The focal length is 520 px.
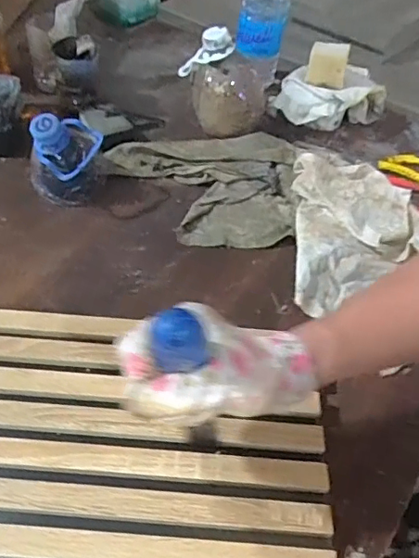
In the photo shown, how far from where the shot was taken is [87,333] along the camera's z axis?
0.456m

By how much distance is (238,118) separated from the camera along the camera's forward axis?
0.672m

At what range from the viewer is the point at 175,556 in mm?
339

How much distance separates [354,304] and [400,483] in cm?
17.0

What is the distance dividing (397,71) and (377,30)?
9.6cm

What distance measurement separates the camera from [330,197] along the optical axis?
1.977ft

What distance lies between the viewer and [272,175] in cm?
64.9

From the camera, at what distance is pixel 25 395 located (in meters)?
0.411

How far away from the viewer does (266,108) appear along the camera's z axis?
71.5cm

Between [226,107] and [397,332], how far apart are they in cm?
41.7

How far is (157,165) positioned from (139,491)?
412 millimetres

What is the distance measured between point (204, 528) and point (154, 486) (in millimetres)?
48

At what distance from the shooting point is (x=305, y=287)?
0.523m

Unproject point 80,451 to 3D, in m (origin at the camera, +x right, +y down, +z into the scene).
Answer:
(-0.098, 0.131, 0.382)

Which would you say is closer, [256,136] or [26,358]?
[26,358]

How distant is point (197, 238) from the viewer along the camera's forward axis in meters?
0.577

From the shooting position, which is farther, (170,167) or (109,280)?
(170,167)

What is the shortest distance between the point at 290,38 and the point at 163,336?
1073mm

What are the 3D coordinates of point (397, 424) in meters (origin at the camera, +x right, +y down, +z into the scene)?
(0.159, 0.124, 0.443)

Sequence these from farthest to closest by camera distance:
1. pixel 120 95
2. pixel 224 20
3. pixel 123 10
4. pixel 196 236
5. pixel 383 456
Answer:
pixel 224 20
pixel 123 10
pixel 120 95
pixel 196 236
pixel 383 456

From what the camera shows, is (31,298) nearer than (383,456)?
No

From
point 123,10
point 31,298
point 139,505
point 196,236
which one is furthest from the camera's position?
point 123,10

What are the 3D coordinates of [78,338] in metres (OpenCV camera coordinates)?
(-0.116, 0.053, 0.453)
